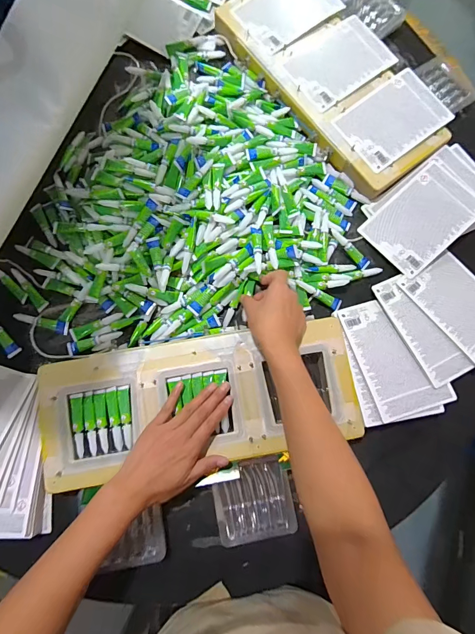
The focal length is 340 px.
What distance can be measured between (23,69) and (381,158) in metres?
0.495

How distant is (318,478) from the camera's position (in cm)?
34.6

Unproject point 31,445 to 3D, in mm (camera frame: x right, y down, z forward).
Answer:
(-283, 176, 469)

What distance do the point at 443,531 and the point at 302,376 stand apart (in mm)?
1205

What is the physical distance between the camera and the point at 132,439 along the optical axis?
17.90 inches

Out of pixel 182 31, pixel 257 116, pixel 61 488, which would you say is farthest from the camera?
pixel 182 31

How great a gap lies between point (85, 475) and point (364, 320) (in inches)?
17.42

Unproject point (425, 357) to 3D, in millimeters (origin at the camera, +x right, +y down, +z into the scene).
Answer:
(270, 58, 492)

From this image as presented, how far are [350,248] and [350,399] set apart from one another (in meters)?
0.228

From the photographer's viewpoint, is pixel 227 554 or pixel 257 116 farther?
pixel 257 116

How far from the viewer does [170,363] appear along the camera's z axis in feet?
1.563

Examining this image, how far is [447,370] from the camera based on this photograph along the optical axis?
487 mm

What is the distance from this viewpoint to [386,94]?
0.559m

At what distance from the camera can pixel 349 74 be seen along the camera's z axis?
1.844 ft

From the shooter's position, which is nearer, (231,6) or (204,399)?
(204,399)

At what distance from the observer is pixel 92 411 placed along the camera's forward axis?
0.463 m

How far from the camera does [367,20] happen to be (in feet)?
2.001

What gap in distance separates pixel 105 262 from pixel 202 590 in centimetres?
47.8

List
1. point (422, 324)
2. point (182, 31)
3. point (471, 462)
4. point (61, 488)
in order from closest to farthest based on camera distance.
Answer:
1. point (61, 488)
2. point (422, 324)
3. point (182, 31)
4. point (471, 462)

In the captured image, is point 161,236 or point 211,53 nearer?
point 161,236

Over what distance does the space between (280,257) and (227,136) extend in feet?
0.720

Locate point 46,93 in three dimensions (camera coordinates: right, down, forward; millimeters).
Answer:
(-224, -262, 401)

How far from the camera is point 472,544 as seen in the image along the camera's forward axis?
1.108 meters
